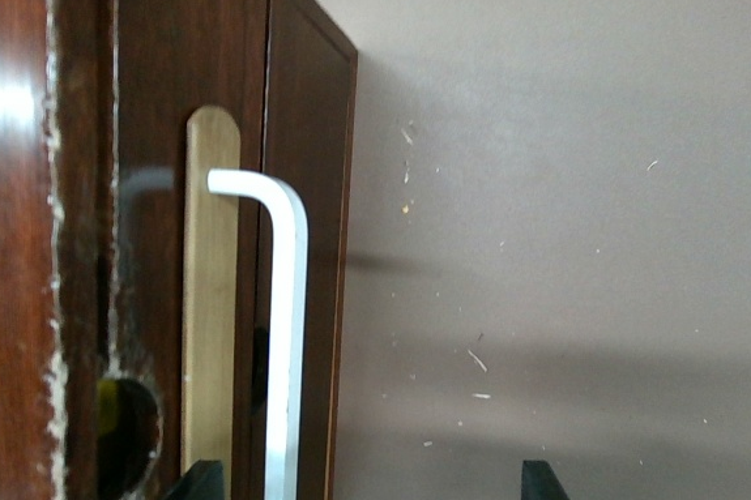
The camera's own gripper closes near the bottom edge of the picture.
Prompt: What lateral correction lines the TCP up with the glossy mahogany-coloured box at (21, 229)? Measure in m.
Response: 0.081 metres to the left

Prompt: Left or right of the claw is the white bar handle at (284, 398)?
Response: left

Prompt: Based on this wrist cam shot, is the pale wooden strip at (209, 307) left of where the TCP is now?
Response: yes

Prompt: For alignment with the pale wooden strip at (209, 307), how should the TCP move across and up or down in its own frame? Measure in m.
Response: 0.055 metres to the left; 0.055 metres up

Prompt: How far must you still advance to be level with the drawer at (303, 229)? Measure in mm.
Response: 11 millimetres

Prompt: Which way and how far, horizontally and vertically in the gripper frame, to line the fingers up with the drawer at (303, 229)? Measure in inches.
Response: 0.9 inches to the left; 3.2 inches up

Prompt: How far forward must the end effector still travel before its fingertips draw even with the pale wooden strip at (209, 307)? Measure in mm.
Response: 10 millimetres

